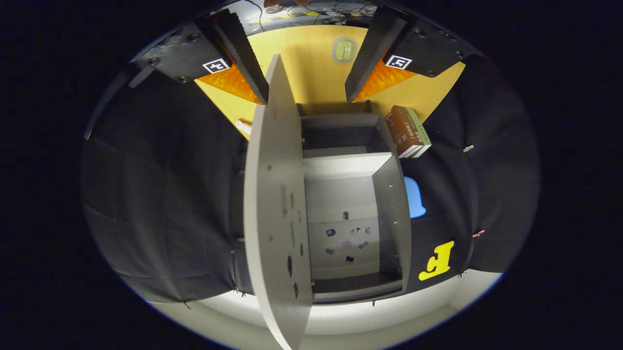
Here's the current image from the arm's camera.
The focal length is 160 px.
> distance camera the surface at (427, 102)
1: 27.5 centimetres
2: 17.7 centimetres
1
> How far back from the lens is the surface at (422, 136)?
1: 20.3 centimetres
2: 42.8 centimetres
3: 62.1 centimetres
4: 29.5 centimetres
4
